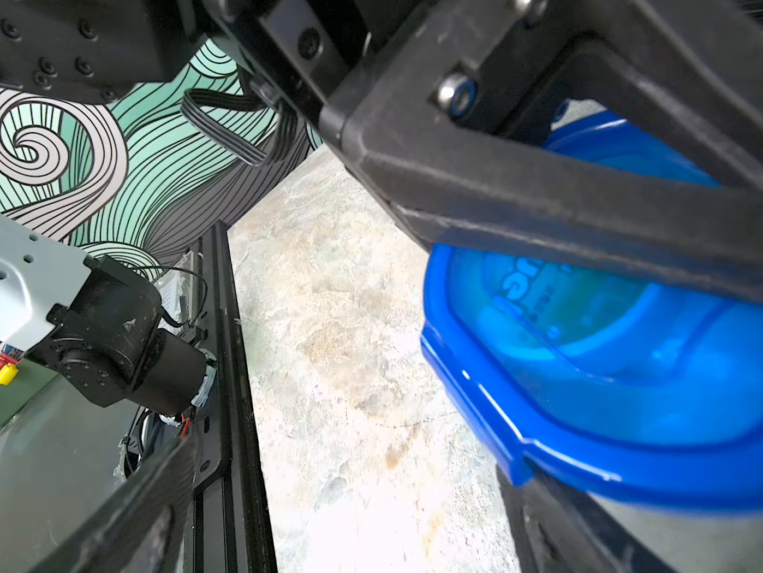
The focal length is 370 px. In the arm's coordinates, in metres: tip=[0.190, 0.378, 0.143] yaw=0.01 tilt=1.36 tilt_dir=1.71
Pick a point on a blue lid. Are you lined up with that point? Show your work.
Blue lid: pixel (668, 396)
Where the gripper would land if lowered vertically: (498, 568)
Offset right in the image ≈ 0.070 m
Offset up in the image ≈ -0.006 m, after correcting for the viewing angle (in raw pixels, the point is above the landing spot)
Image right, in the arm's axes = (cos(yaw), sin(yaw)) = (cos(0.01), sin(0.01)) = (1.000, 0.010)
Image up, in the arm's axes = (-sin(yaw), cos(yaw)) = (-0.010, 1.000)
Move = offset right * image right + offset up * image up = 0.070 * (1.000, 0.010) + (-0.006) * (-0.010, 1.000) = (0.070, -0.005) m
Target = tip + move = (0.190, 0.378) + (0.070, -0.005) = (0.260, 0.373) m
Distance to move = sqrt(0.070^2 + (-0.005)^2) = 0.070 m
Lined up (within 0.02 m)? 0.070 >= 0.02, so no
